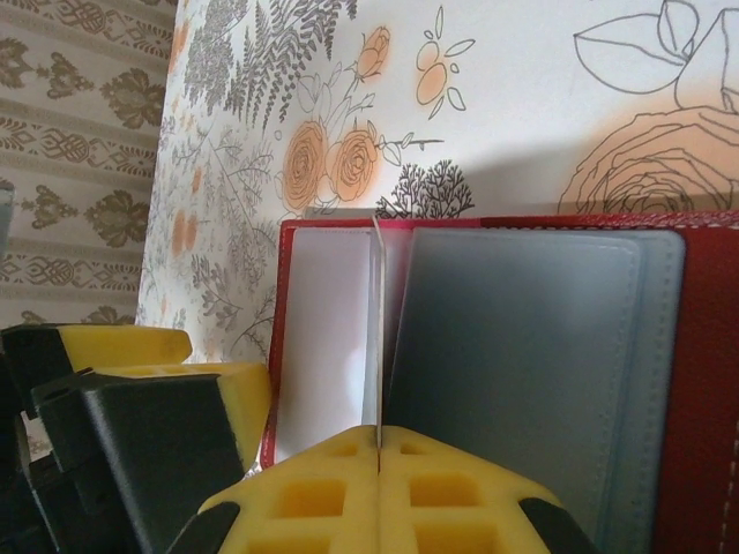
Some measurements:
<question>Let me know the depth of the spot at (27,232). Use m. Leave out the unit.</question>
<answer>0.487</answer>
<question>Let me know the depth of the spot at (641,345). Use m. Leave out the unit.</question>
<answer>0.073</answer>
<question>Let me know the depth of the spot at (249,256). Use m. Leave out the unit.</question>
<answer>0.238</answer>
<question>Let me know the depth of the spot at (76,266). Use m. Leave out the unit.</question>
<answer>0.519</answer>
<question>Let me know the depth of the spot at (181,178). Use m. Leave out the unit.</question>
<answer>0.378</answer>
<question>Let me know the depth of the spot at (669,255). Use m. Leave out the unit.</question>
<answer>0.072</answer>
